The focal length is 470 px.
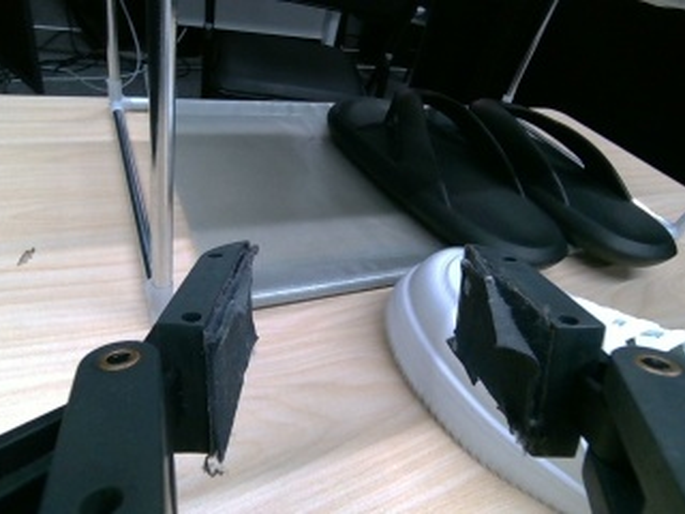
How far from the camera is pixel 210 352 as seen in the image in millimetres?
72

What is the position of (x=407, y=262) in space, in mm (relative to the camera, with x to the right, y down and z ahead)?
(45, 4, 325)

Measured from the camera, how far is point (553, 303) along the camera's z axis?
8.1 centimetres

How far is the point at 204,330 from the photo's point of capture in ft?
0.234

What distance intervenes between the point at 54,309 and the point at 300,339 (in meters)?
0.132

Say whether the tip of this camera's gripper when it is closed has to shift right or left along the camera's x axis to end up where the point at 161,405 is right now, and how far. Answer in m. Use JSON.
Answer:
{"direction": "left", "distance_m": 0.026}

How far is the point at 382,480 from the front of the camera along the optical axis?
0.210 m

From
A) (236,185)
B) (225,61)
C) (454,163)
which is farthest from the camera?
(225,61)

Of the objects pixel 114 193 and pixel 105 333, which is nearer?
pixel 105 333

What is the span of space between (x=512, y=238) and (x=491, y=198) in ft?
0.182

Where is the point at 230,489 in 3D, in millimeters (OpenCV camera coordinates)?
(-47, 97, 191)

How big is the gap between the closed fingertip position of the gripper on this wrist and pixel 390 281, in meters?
0.196

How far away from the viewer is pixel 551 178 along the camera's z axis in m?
0.386

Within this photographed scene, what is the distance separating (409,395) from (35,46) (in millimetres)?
1611

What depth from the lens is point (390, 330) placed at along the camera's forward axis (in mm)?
262

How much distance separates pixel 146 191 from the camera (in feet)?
1.054

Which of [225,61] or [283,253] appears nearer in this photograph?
[283,253]

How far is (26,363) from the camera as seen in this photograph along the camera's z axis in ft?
0.686

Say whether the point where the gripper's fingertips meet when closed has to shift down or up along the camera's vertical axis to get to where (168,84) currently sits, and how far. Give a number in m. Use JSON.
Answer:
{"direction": "up", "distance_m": 0.071}

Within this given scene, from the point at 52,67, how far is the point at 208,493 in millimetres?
2142

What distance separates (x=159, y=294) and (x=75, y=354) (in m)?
0.049

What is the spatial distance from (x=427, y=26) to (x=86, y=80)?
1.312m

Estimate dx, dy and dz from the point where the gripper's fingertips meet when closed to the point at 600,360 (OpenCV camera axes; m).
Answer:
(0.037, 0.009, -0.039)

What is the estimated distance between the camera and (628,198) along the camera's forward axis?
41.4cm

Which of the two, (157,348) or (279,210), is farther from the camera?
(279,210)

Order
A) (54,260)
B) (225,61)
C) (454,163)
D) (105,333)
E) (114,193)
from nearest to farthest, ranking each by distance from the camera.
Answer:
(105,333), (54,260), (114,193), (454,163), (225,61)

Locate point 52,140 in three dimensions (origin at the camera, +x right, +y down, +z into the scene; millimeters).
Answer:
(-226, -91, 348)
